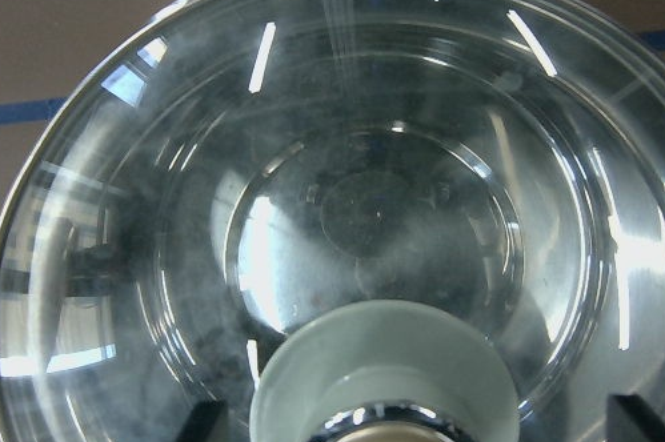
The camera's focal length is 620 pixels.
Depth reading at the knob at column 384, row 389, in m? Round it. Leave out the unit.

0.13

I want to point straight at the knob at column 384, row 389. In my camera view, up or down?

up

